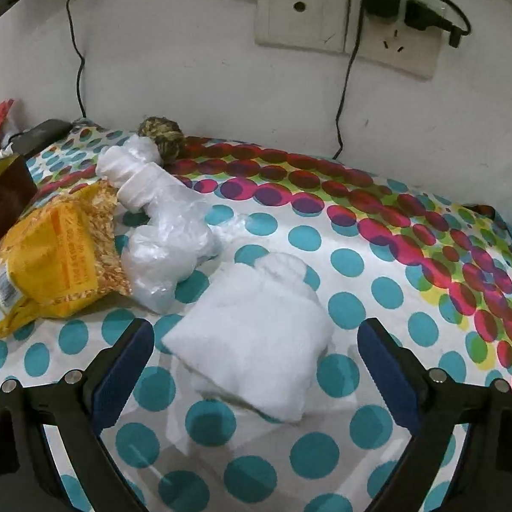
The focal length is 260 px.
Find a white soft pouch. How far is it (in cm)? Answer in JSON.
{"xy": [253, 337], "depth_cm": 9.4}
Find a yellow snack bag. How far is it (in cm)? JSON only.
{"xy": [49, 261], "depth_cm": 12.0}
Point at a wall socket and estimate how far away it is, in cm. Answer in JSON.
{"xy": [383, 44], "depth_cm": 15.8}
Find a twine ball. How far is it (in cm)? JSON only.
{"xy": [162, 135], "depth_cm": 21.7}
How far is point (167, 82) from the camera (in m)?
0.260
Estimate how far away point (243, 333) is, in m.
0.094
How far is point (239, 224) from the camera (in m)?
0.195
